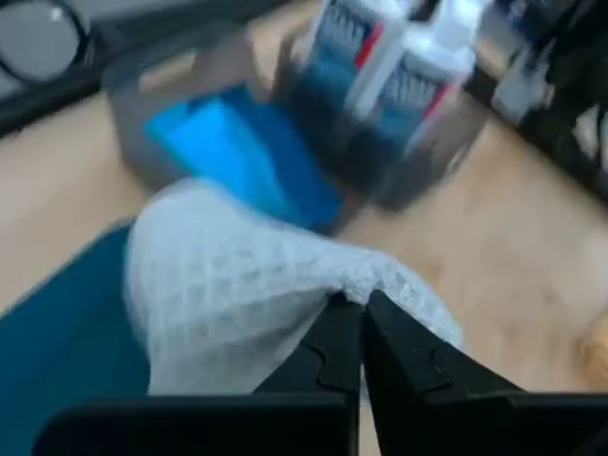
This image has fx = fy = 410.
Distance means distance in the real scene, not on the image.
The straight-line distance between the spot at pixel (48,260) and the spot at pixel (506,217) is 18 in.
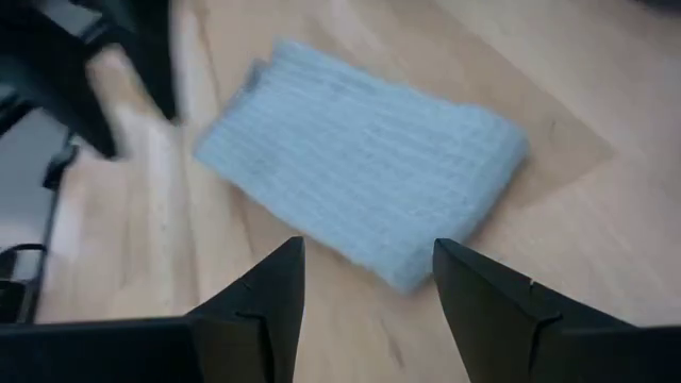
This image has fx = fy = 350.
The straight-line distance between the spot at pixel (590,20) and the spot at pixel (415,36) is 4 in.
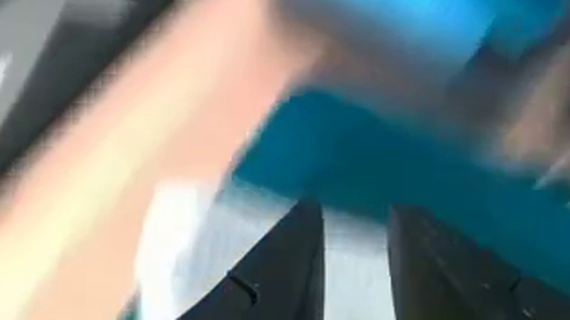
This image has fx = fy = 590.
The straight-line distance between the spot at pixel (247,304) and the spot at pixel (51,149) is 13 in.
